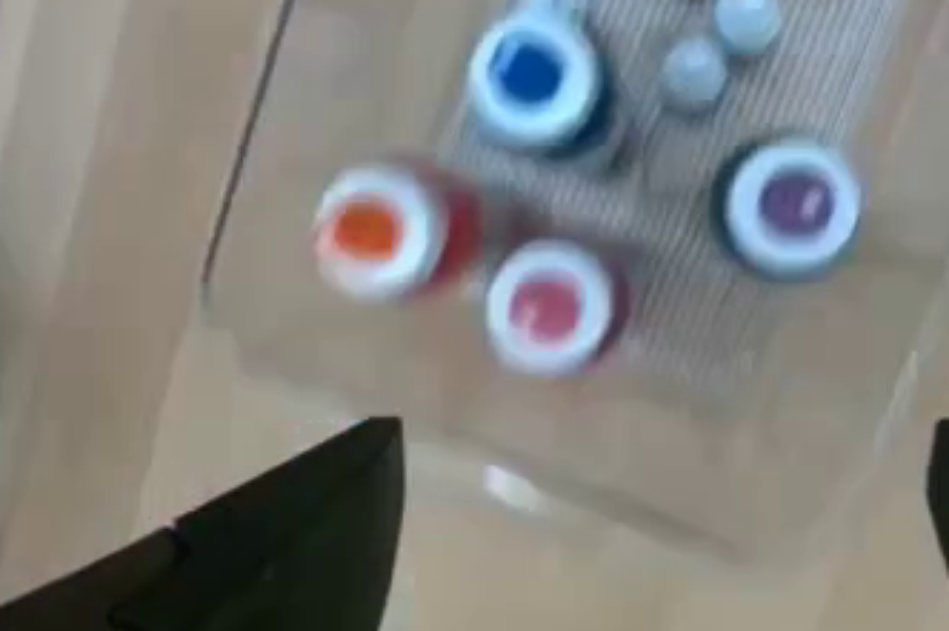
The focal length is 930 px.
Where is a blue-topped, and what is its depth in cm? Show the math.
Location: (524, 67)
Edges: (501, 44), (554, 96)
Size in the image = sqrt((554 - 501)**2 + (96 - 44)**2) = 74 px
True size ~ 1.6 cm
Distance = focal length * true size / size in the image = 930 * 1.6 / 74 = 20.1 cm
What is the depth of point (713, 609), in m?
0.301
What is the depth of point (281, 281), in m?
0.311
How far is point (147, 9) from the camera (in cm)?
30.9
